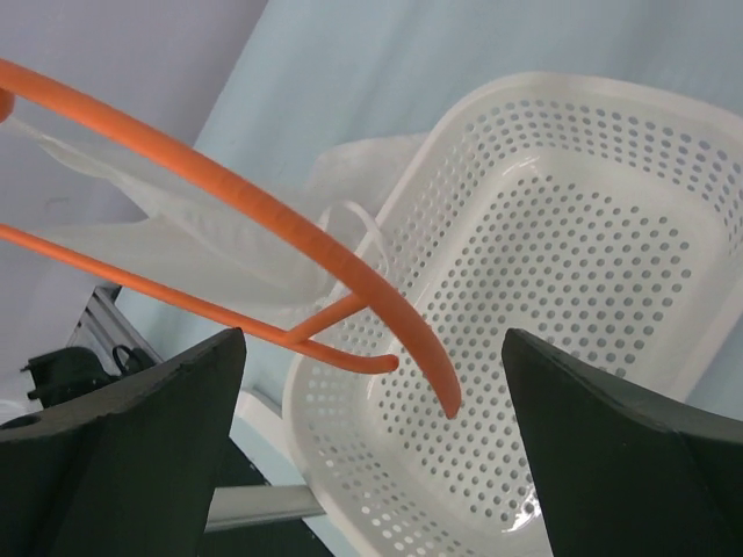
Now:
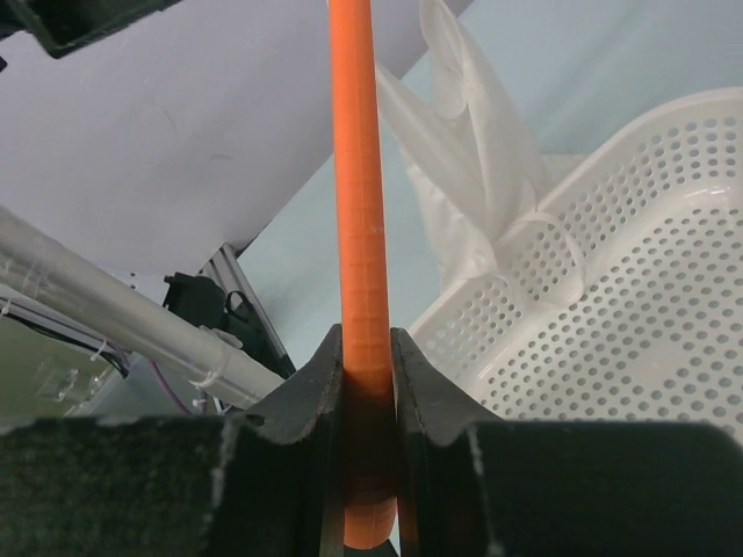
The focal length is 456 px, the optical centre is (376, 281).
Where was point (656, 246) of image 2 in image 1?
[495, 222]
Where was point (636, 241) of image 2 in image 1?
[478, 220]
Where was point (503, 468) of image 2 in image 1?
on the gripper
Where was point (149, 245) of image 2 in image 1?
[6, 316]
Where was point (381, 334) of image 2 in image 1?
moved
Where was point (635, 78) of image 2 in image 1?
[448, 48]
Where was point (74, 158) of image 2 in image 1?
out of view
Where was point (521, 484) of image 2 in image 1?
on the gripper
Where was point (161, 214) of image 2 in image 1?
[8, 279]
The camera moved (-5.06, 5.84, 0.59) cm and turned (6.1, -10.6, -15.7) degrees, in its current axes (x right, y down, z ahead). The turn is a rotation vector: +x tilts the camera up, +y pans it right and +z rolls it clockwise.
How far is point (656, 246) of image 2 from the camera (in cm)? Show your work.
In image 1: (495, 222)
Lens distortion: small
With the camera's turn undone = (495, 222) rotated by (-6.1, 10.6, 15.7) degrees = (595, 317)
Parallax in y = 317 - 246 = 71 px
Pixels from centre = 317 - 281 = 36 px
Depth = (focal length * move down - pixels from centre * move ahead) / parallax = (456 * 5.84 - 36 * 0.59) / 71 = (2663.04 - 21.24) / 71 = 2641.8 / 71 = 37.2 cm
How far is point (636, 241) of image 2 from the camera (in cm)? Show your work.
In image 1: (478, 220)
Lens distortion: small
With the camera's turn undone = (478, 220) rotated by (-6.1, 10.6, 15.7) degrees = (577, 310)
Parallax in y = 310 - 241 = 69 px
Pixels from centre = 310 - 281 = 29 px
Depth = (focal length * move down - pixels from centre * move ahead) / parallax = (456 * 5.84 - 29 * 0.59) / 69 = (2663.04 - 17.11) / 69 = 2645.93 / 69 = 38.3 cm
